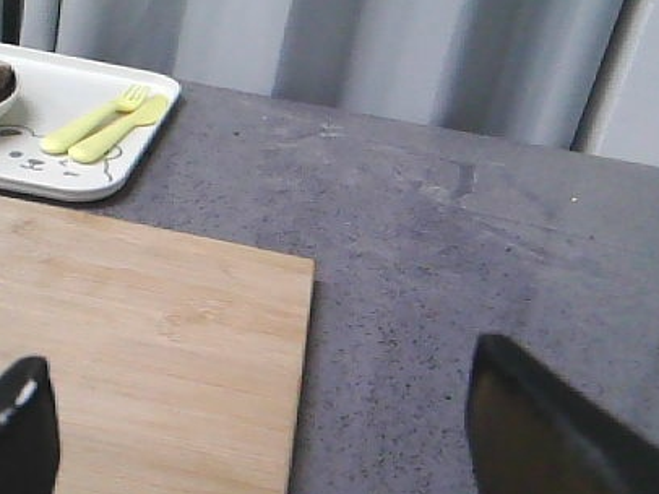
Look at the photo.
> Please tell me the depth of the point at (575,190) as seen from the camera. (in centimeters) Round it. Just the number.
73
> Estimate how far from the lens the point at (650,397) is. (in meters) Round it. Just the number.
0.47
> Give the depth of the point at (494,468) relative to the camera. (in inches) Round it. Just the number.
4
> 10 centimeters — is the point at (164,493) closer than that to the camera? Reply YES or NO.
NO.
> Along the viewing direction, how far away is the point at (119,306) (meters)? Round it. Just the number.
0.41
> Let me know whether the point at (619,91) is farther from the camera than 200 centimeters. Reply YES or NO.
NO.
